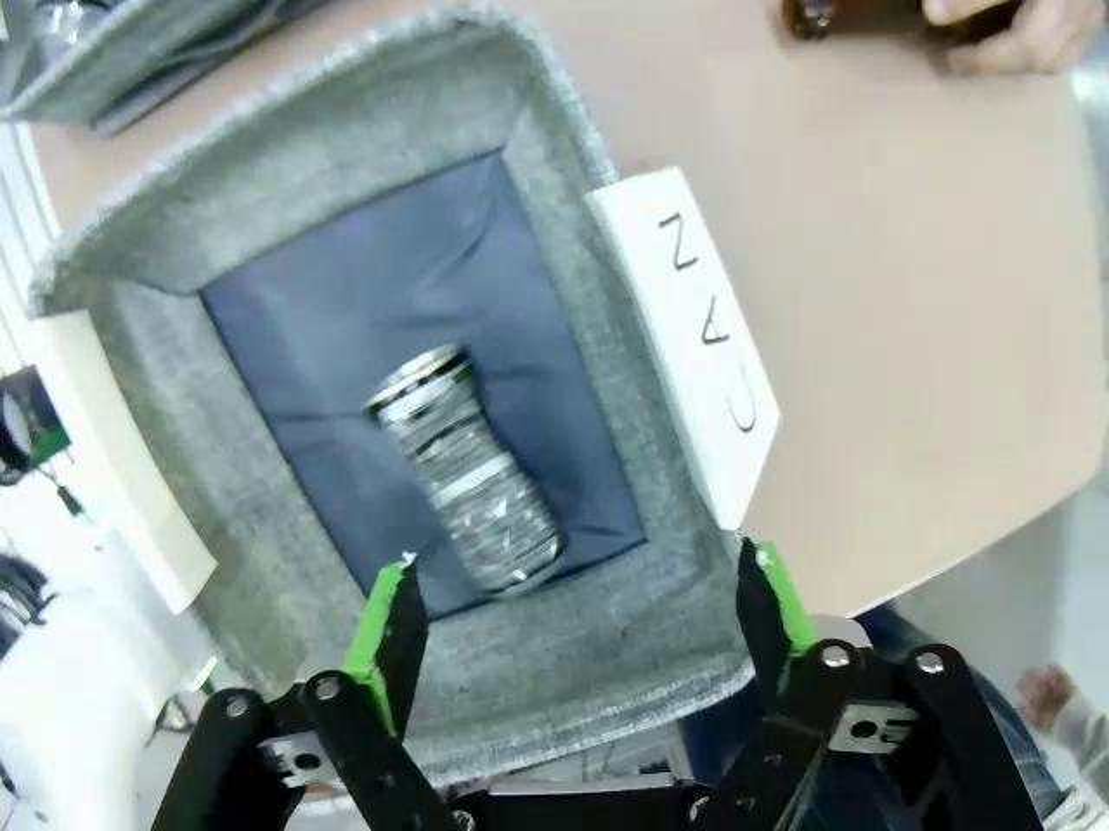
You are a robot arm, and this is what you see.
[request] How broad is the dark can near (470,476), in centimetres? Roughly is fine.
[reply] Roughly 4 cm.
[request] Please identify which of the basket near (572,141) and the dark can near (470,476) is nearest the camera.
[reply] The closer one is the basket.
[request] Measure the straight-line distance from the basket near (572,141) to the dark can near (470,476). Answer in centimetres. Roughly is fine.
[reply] About 15 cm, straight-line.
